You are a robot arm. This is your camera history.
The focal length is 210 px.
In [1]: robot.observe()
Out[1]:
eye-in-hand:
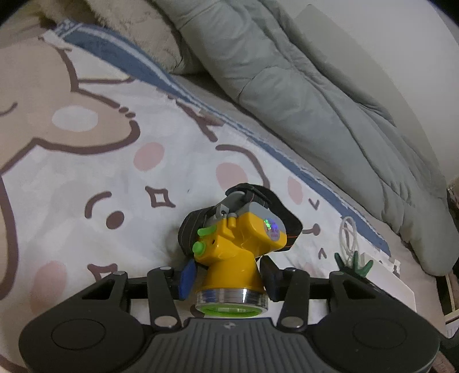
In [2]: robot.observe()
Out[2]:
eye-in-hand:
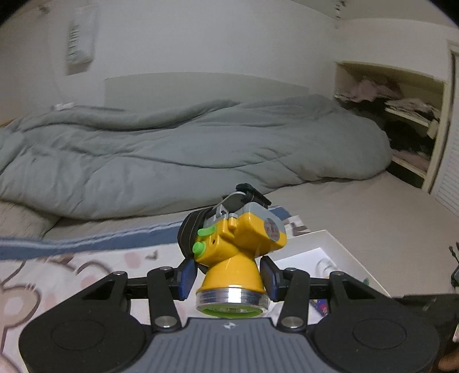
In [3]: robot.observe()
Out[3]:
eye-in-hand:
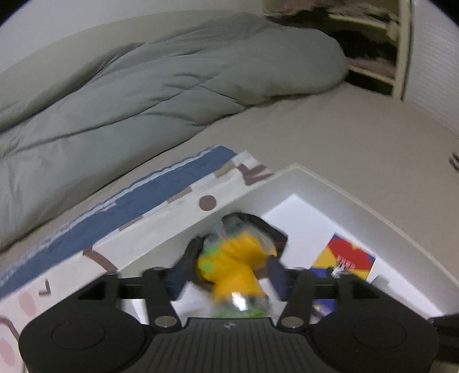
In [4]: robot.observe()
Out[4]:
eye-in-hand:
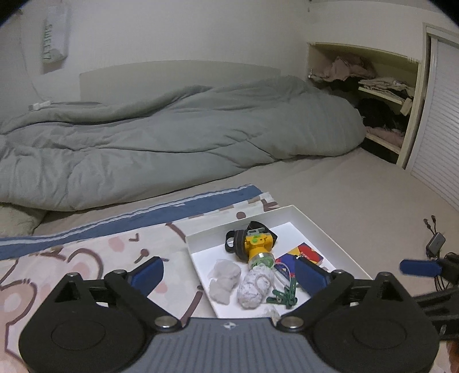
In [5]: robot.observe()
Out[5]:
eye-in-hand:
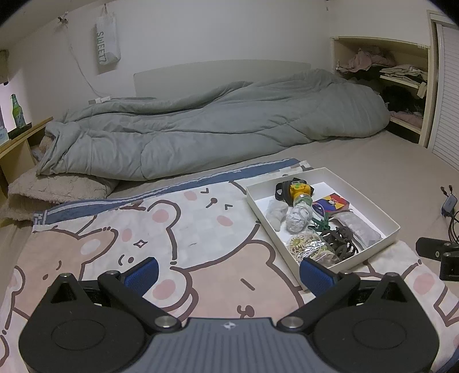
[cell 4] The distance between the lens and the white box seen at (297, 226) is 0.497 m.
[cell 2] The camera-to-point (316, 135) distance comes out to 0.800 m.
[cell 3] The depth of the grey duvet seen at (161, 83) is 0.393 m.
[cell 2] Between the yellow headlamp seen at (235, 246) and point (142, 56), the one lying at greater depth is point (142, 56).
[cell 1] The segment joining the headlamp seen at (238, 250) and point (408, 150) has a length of 0.975 m.
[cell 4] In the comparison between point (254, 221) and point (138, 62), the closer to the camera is point (254, 221).
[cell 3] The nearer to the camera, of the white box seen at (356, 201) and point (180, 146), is the white box seen at (356, 201).
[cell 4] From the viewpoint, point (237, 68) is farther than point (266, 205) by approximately 0.474 m.
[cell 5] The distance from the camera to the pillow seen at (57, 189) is 0.538 m.
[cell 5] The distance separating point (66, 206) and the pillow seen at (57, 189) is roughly 0.072 m.
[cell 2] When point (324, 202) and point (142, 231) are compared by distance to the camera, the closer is point (142, 231).
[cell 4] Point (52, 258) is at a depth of 0.351 m.
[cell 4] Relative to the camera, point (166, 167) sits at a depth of 0.602 m.
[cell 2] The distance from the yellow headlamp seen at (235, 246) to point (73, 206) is 0.534 m.
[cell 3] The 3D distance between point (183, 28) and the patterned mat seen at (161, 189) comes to 0.697 m.
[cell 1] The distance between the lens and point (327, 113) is 0.443 m.
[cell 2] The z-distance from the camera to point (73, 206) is 0.462 m.
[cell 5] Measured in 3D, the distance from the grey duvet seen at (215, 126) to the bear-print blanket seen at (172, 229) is 0.463 m.
